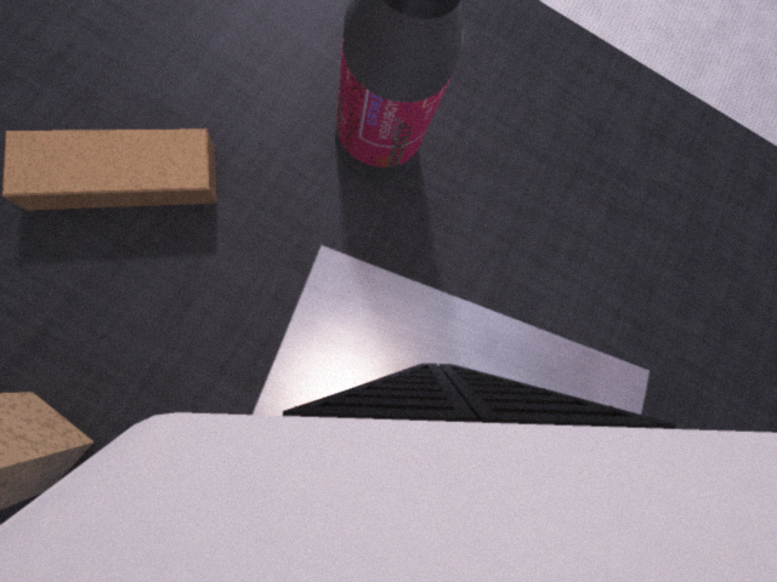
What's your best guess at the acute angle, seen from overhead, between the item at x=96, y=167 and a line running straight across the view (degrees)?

6

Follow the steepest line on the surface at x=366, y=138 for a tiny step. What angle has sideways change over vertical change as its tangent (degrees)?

0

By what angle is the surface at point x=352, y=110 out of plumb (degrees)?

0

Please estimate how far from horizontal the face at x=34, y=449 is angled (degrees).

90

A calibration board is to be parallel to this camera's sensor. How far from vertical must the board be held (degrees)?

76

